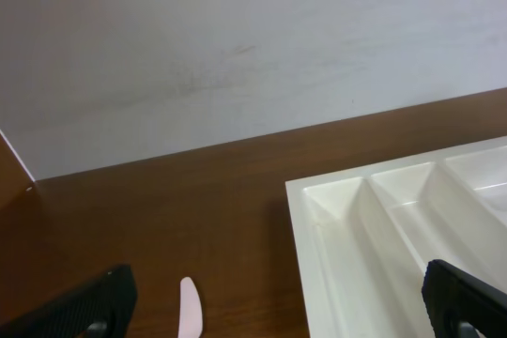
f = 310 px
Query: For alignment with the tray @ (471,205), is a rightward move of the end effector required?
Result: yes
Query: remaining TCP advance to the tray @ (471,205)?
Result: approximately 6.7 inches
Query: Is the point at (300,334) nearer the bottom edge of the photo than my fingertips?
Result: yes
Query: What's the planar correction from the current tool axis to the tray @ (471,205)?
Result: 7.0 inches to the right, 3.2 inches down
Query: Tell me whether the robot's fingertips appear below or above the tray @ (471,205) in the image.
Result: below
